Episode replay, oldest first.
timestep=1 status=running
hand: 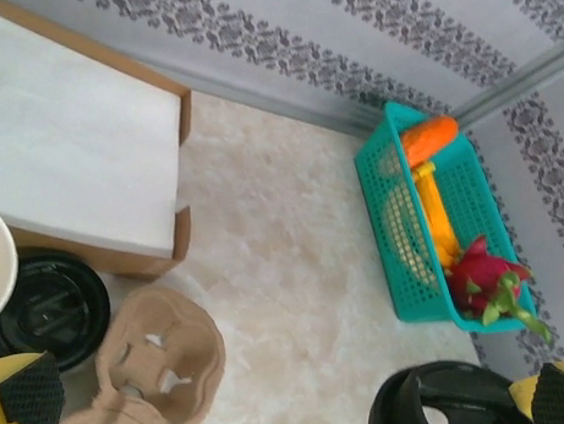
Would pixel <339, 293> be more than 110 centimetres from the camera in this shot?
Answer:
no
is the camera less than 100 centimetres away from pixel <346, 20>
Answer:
yes
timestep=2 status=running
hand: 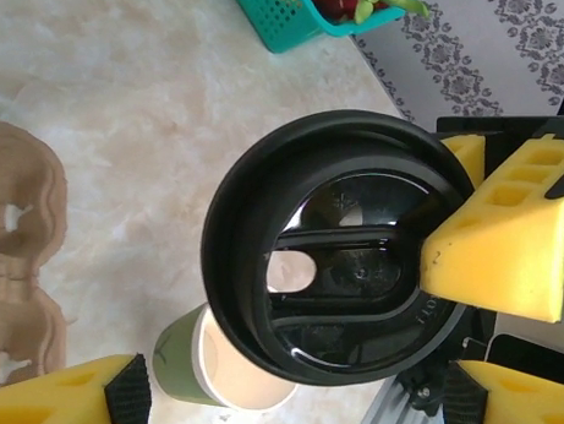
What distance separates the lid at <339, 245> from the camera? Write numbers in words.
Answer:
fourteen centimetres
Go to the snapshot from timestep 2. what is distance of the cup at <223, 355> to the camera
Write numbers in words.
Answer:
thirty-two centimetres
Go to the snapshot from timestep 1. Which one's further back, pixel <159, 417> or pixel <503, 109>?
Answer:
pixel <503, 109>
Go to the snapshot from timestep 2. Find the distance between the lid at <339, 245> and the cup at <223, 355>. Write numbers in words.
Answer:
twenty-one centimetres
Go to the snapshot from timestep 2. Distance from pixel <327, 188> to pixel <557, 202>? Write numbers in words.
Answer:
six centimetres
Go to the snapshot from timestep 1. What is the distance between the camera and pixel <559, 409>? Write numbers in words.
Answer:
nine centimetres
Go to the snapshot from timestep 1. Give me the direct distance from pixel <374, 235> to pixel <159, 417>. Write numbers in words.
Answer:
forty-five centimetres
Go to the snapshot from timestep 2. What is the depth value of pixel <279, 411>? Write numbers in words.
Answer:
forty-five centimetres
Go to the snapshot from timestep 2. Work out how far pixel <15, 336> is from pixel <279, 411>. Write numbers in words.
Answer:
twenty-four centimetres
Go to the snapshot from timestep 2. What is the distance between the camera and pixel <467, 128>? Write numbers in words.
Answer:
nineteen centimetres
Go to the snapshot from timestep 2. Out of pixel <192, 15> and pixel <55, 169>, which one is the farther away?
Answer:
pixel <192, 15>
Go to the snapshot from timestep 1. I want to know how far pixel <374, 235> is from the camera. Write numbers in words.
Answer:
seventy-four centimetres
